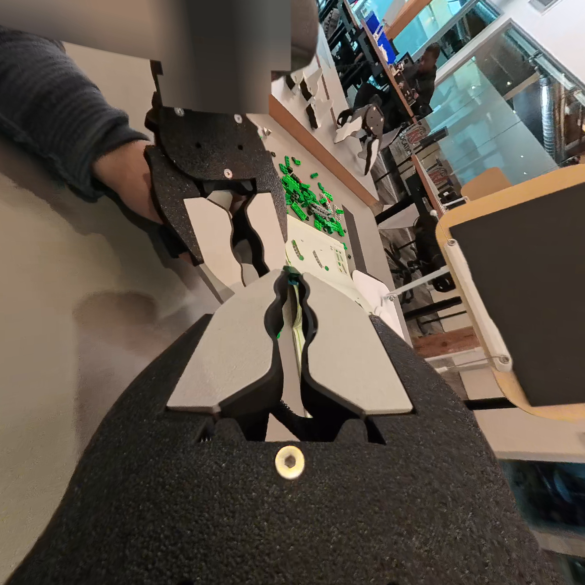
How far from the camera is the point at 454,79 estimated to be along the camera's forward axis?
435.9 centimetres

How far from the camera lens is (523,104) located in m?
3.512

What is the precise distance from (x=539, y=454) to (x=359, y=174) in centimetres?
364.3

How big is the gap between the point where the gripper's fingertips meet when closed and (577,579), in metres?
3.277

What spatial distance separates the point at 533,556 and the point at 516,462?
13.948 ft

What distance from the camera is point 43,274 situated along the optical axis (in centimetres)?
15.9

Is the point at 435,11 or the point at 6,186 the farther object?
the point at 435,11

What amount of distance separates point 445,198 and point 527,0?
4.647 meters

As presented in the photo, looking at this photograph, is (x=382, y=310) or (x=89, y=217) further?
(x=382, y=310)

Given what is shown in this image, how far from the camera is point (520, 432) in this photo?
2.711m

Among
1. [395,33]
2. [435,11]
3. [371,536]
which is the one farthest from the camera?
[435,11]

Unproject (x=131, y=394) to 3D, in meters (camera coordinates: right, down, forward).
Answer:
(-0.043, 0.027, 0.066)

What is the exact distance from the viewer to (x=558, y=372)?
1.009 ft

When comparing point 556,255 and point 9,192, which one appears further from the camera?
point 556,255

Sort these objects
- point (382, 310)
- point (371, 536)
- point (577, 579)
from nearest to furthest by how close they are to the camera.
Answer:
point (371, 536)
point (382, 310)
point (577, 579)

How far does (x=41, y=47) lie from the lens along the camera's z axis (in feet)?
0.503

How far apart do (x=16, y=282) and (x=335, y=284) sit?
0.347 m

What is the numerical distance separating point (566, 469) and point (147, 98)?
167.99 inches

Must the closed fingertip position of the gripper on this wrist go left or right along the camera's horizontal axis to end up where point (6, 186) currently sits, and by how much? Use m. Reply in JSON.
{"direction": "left", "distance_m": 0.189}

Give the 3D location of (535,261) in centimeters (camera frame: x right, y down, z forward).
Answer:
(35.1, -4.4, 35.5)

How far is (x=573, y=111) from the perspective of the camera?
3.096 meters

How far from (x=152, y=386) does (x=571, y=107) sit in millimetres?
5264

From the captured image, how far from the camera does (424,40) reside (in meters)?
4.820

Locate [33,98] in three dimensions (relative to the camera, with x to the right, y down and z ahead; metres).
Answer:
(-0.163, -0.122, 0.155)

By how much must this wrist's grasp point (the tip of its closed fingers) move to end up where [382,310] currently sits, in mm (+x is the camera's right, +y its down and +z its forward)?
(183, 46, 355)

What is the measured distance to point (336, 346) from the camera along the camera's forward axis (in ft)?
0.265

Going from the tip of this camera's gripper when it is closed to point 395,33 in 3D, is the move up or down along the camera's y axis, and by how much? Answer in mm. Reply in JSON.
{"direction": "up", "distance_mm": 4035}
